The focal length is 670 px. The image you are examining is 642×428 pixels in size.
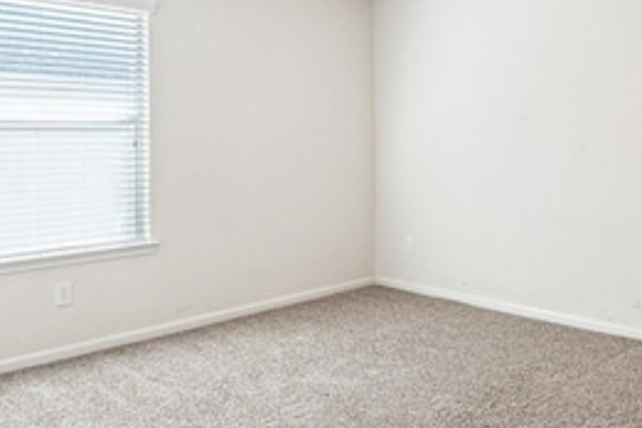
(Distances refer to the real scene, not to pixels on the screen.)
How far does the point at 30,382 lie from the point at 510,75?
10.7 ft

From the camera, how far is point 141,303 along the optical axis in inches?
179

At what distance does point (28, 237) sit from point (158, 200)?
0.73 metres

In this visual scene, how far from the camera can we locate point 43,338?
166 inches

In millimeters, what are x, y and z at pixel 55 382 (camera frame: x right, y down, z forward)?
(-1263, 827, 3872)

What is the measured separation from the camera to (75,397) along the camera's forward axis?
11.9ft

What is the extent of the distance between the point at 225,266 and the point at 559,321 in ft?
7.46

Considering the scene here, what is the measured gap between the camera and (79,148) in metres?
4.29

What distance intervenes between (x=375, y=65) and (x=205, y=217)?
184 centimetres

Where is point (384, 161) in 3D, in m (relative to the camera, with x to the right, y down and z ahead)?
(0.56, -0.44, 5.46)

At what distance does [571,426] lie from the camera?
2.69m

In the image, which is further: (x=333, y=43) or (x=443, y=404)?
(x=333, y=43)

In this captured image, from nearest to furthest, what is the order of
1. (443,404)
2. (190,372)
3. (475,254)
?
(443,404) → (190,372) → (475,254)

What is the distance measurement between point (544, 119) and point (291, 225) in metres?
2.03

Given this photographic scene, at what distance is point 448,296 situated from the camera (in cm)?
496

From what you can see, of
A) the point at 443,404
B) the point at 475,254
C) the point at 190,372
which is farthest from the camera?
the point at 475,254

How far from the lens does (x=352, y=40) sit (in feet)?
17.5

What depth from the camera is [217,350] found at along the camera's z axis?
13.7 feet

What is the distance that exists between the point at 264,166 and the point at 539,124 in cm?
198

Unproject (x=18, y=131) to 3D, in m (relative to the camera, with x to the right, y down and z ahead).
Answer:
(-1.56, -0.47, 4.07)

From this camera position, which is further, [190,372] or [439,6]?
[439,6]

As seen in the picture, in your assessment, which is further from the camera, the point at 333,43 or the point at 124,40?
the point at 333,43

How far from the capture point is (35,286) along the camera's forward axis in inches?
165
